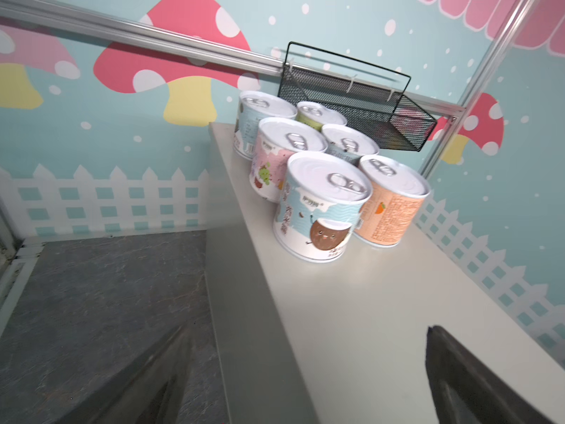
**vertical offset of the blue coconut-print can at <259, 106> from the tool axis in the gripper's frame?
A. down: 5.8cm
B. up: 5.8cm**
B.

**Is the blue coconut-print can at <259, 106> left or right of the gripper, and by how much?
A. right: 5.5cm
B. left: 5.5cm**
B.

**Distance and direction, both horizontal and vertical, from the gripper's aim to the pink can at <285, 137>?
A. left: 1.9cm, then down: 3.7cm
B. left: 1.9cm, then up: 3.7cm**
B.

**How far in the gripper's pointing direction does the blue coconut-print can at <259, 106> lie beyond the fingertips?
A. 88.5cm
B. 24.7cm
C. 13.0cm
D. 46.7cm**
B.

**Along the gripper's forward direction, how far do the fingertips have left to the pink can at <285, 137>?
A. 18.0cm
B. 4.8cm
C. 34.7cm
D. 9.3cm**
A.

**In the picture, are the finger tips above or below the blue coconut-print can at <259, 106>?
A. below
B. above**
A.

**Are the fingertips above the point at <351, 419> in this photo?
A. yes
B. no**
A.

